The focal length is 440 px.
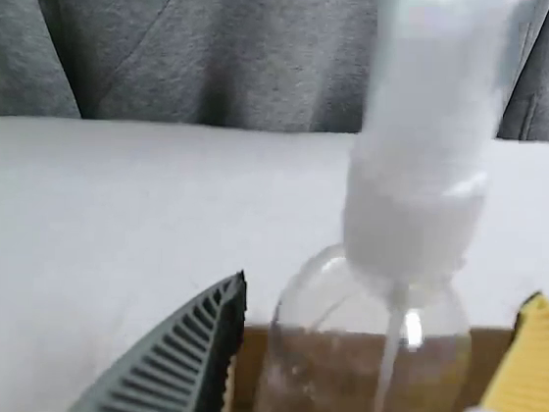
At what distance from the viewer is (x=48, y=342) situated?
0.187 metres

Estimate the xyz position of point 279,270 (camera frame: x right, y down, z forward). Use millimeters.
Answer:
(3, 33, 226)

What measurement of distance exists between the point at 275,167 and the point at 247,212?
5.4cm

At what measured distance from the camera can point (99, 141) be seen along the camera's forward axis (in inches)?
12.17

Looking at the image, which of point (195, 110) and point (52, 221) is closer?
point (52, 221)

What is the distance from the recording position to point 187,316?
0.334 feet

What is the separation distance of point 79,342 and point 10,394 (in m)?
0.029

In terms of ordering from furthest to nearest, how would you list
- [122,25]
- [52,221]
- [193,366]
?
1. [122,25]
2. [52,221]
3. [193,366]

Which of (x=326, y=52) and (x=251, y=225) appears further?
(x=326, y=52)

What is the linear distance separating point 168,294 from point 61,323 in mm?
45

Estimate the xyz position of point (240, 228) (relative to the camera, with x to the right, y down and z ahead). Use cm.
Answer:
(-1.9, 1.2, 25.0)

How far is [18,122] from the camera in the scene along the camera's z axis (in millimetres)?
321

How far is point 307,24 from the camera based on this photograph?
0.322 m

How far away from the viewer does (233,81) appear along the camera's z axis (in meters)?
0.345

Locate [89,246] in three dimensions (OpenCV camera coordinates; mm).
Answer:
(-94, 21, 231)

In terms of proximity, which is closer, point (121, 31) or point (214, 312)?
point (214, 312)

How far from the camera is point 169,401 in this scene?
8.0cm

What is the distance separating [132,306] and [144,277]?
0.018 metres

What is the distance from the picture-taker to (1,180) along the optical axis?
0.267m

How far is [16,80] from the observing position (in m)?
0.340

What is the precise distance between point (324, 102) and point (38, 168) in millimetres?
207

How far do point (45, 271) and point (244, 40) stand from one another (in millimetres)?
208

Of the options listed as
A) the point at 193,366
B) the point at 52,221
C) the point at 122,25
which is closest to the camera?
the point at 193,366
